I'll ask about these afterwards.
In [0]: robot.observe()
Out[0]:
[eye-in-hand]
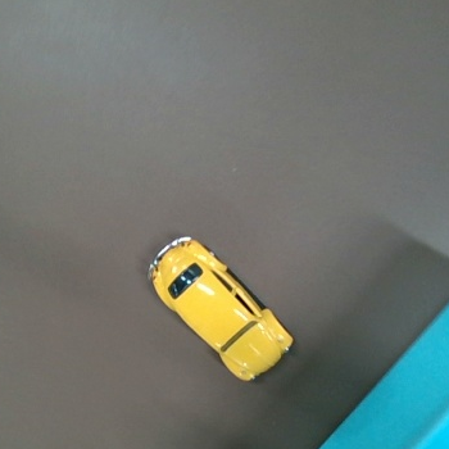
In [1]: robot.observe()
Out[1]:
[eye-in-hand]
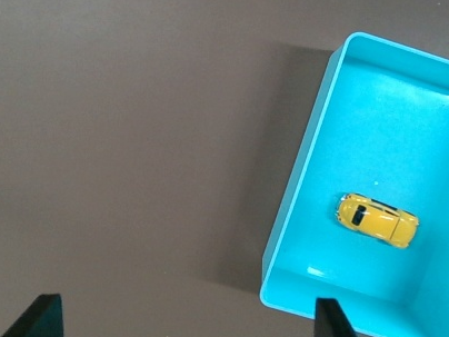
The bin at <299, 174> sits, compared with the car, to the left in the photo.
